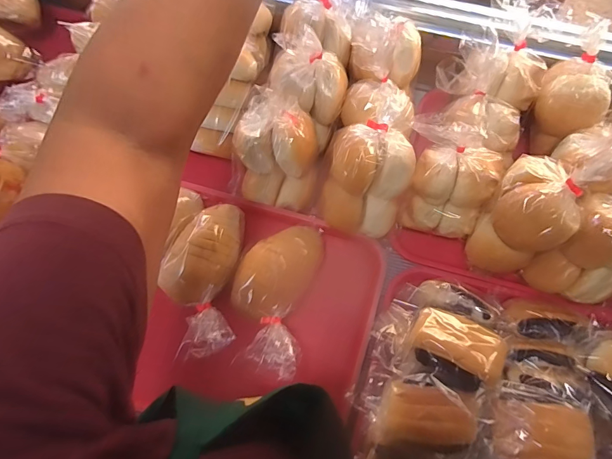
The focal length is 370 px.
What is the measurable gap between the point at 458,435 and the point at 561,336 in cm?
18.0

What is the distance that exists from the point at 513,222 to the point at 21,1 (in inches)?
30.74

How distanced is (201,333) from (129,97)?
319 mm

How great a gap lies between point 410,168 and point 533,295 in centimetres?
24.8

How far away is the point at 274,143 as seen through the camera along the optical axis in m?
0.46

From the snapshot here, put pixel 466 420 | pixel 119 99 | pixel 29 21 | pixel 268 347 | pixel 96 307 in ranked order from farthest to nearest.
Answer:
pixel 29 21, pixel 268 347, pixel 466 420, pixel 119 99, pixel 96 307

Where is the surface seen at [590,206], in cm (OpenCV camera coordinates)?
(34.2, -2.7, 42.2)

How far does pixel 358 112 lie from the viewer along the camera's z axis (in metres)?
0.50

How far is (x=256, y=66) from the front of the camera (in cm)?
51.6

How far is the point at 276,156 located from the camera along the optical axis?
46.9cm

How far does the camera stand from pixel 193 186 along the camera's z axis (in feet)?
1.79

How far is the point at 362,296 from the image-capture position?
0.53 m

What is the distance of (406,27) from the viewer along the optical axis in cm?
48.0

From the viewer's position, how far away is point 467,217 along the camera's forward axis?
19.61 inches

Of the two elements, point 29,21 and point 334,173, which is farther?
point 29,21

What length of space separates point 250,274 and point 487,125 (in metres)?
0.37

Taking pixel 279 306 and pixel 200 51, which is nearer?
pixel 200 51

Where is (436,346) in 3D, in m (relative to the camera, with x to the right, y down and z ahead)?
(0.147, 0.132, 0.409)

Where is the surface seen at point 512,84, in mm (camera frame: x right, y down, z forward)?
(282, -199, 488)

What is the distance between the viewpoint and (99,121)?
0.753ft

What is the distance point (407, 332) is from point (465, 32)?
1.255 feet

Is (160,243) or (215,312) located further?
(215,312)

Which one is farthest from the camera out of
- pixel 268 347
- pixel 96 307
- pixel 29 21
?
pixel 29 21
